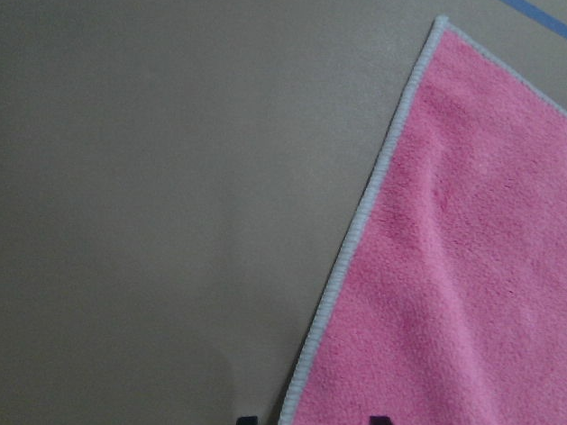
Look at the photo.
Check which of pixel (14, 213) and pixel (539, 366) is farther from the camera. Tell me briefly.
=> Pixel (539, 366) sits farther back.
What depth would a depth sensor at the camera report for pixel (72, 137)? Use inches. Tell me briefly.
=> That's 6.5 inches.
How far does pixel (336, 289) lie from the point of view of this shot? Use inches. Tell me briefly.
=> Estimated at 7.4 inches.
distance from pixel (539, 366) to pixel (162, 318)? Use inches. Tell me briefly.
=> It comes to 7.4 inches.
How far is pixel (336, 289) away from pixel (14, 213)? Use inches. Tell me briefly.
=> Close to 5.2 inches.
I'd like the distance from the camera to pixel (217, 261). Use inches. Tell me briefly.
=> Roughly 6.9 inches from the viewpoint.
